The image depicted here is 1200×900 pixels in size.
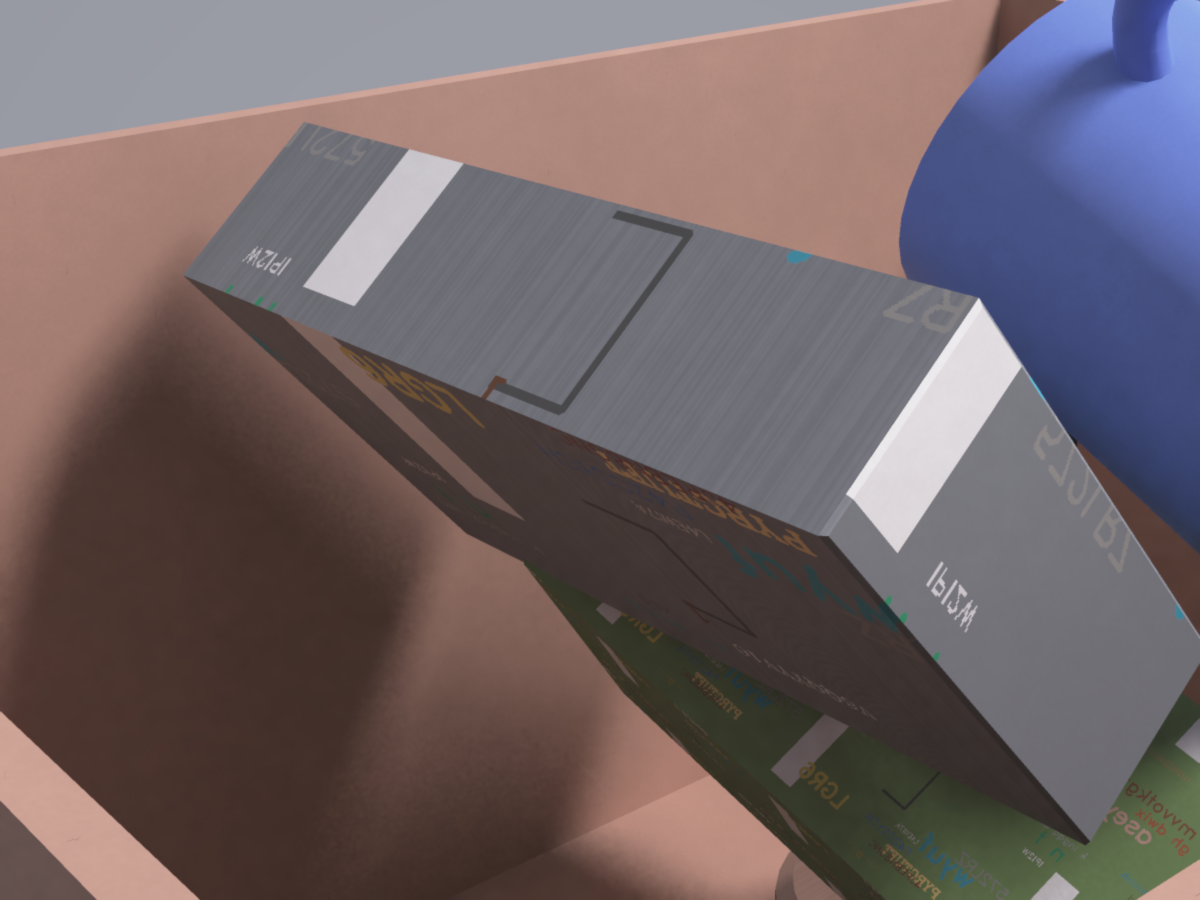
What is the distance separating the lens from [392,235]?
339mm

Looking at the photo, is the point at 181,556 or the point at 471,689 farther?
the point at 471,689

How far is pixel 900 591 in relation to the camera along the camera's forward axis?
0.26 metres

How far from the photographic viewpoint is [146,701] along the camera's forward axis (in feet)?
1.40

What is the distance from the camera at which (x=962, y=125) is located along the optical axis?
1.177ft

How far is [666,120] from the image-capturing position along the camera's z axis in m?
0.48

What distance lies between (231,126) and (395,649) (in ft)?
0.46

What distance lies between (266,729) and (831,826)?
15.1 centimetres

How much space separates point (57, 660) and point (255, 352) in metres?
0.08

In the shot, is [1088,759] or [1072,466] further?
[1088,759]

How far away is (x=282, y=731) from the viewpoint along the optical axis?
45.4 cm

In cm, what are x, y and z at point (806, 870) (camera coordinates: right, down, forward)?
(5.0, 10.1, 45.7)

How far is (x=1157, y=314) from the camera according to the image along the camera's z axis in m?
0.33

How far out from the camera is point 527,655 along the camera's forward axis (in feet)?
1.64

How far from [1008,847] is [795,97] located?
22.7 centimetres

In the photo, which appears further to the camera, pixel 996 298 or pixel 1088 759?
pixel 996 298

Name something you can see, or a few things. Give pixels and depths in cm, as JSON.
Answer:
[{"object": "box", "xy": [728, 454], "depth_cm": 26.3}]

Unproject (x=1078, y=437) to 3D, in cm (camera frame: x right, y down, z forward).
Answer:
(9.2, -0.2, 36.3)
